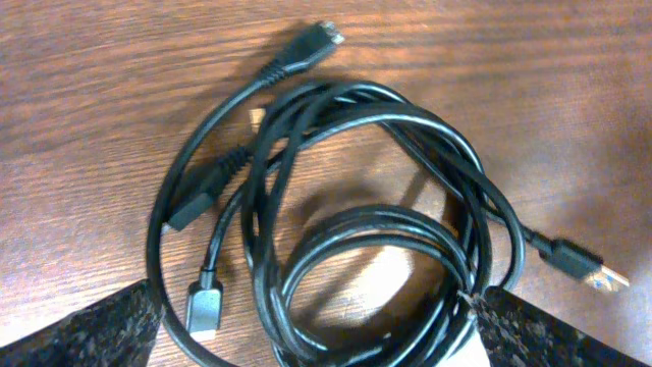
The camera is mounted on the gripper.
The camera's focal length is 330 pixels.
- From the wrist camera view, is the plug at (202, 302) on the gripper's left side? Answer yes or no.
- Yes.
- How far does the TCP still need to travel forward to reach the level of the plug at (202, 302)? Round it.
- Estimated 4cm.
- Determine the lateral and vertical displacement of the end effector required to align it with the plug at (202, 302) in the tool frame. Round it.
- Move 5cm to the left and 4cm down.
